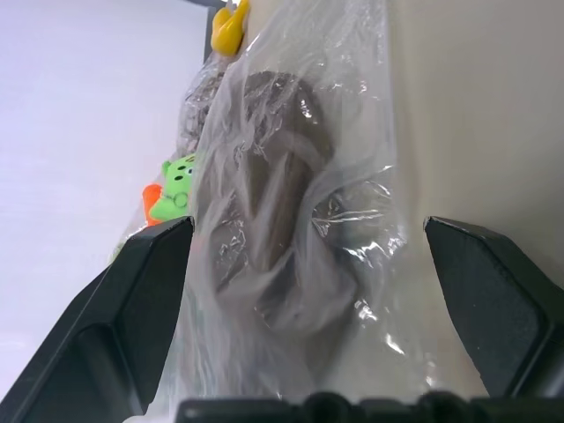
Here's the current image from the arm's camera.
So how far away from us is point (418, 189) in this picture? Depth: 0.108m.
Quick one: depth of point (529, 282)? I'd say 0.066m.
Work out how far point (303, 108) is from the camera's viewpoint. The camera is 0.139m from point (303, 108).
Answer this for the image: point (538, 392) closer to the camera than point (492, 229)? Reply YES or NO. YES
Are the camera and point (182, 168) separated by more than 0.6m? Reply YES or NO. NO
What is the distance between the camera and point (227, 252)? Roughly 0.136m from the viewpoint.
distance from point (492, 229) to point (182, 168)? Roughly 0.311m.
